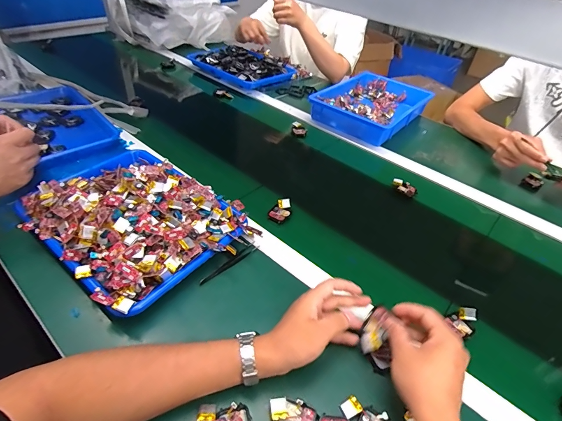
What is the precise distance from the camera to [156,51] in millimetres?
1219

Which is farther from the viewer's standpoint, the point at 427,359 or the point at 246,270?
the point at 246,270

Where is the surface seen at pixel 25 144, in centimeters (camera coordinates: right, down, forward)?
(-41.3, -10.7, 52.8)

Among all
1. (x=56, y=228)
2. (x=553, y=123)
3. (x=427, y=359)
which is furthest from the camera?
(x=553, y=123)

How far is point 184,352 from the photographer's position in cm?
35.6

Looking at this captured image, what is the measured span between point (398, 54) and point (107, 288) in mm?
2621

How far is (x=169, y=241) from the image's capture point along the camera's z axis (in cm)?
47.2

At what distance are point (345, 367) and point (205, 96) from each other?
120.3cm

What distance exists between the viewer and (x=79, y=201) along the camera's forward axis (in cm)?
50.6

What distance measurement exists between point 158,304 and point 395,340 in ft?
1.03

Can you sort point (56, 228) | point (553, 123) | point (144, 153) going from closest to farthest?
1. point (56, 228)
2. point (144, 153)
3. point (553, 123)

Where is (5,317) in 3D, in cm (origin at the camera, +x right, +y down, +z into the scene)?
(-56.6, 22.0, 67.3)

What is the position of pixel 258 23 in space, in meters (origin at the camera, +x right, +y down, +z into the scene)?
(-0.077, -0.634, 1.109)

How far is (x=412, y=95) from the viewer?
1.03 metres

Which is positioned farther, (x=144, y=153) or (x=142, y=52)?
(x=142, y=52)

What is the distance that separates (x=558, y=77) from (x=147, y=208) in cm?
103.6

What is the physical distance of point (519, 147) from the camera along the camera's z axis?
0.72 m

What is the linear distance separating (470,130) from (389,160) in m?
0.27

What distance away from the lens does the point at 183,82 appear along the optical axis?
1.31 m

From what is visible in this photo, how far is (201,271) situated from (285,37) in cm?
108.6

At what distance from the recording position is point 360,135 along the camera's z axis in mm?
840

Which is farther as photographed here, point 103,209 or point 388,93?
point 388,93

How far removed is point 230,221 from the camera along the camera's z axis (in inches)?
21.69
